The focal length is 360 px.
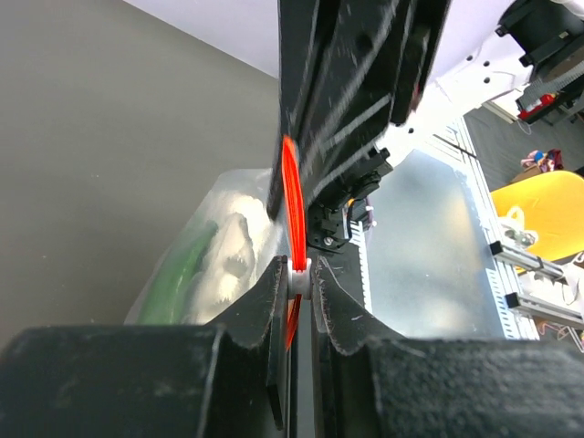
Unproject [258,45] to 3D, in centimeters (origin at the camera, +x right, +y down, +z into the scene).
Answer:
(-7.5, -34.4, 69.9)

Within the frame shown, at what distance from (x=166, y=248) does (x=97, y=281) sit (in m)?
0.08

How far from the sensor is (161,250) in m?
0.42

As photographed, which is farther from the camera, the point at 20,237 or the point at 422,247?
the point at 422,247

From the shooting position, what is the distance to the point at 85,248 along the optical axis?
0.37 meters

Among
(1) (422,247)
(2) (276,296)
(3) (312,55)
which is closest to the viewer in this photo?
(2) (276,296)

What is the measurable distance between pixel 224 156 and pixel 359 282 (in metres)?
0.28

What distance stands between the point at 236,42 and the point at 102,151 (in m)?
0.39

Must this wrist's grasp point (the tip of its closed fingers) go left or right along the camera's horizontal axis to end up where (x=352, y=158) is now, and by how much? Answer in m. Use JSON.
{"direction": "right", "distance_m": 0.028}

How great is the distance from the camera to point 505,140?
143.76 inches

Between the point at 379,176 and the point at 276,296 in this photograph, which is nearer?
the point at 276,296

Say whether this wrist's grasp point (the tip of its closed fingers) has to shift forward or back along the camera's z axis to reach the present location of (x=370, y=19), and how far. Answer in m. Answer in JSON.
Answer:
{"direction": "back", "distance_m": 0.024}

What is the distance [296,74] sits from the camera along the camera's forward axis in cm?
14.2

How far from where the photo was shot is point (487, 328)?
67.2 cm

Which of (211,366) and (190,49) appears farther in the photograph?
(190,49)

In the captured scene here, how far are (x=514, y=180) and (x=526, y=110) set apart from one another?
1.48 meters

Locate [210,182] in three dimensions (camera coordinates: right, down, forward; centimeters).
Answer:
(-12.1, -5.3, 50.1)

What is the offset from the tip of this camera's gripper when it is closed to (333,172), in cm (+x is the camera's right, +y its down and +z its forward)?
(1.7, -4.2, 2.6)

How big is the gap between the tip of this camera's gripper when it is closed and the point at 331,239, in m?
0.41

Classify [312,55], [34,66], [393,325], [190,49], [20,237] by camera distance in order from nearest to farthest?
1. [312,55]
2. [20,237]
3. [34,66]
4. [393,325]
5. [190,49]

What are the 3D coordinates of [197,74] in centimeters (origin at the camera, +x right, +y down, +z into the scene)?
(-16.4, -24.1, 58.8)

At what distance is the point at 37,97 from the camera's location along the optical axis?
0.42m

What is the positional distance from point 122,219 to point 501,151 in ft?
12.41

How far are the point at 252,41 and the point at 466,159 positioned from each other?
0.66 meters

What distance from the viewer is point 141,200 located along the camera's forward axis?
1.421ft

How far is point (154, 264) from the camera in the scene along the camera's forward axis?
40.5cm

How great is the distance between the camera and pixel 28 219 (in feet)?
1.18
